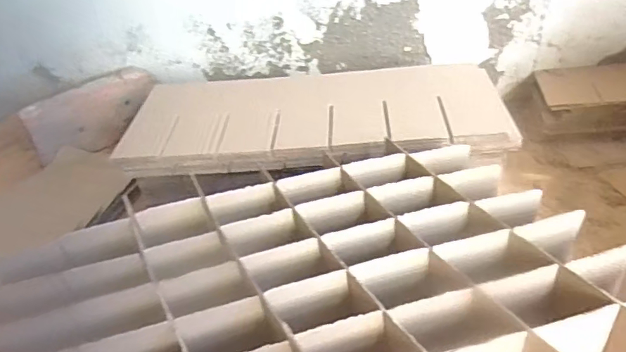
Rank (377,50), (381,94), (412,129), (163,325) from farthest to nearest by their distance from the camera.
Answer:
(377,50) → (381,94) → (412,129) → (163,325)

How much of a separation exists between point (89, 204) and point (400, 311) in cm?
77.6

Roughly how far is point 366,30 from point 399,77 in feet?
0.710

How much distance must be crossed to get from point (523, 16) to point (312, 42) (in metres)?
0.389

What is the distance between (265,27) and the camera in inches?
37.46

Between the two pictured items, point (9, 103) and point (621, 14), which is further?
point (9, 103)

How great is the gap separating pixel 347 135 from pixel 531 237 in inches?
11.11

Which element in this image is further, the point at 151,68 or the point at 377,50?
the point at 151,68

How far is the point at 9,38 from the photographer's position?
1071mm

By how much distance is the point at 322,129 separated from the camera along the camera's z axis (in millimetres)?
662

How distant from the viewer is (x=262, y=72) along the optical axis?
1023mm

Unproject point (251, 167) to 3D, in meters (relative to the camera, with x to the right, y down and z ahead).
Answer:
(-0.084, -0.012, 0.663)

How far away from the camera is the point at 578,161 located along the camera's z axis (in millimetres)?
807

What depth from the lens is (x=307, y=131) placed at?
663 millimetres

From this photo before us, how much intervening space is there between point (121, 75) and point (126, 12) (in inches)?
5.01

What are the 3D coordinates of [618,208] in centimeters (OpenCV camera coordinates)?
(45.6, 4.9, 72.0)

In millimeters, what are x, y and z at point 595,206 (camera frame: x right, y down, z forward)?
(427, 45, 730)

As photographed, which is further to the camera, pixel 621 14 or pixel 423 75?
pixel 621 14

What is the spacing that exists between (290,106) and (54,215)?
1.765 feet

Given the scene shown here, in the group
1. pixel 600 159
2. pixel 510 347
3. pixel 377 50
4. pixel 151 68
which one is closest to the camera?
pixel 510 347

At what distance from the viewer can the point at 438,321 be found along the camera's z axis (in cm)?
39.6

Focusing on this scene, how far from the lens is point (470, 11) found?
2.837 ft

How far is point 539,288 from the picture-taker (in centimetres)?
41.1
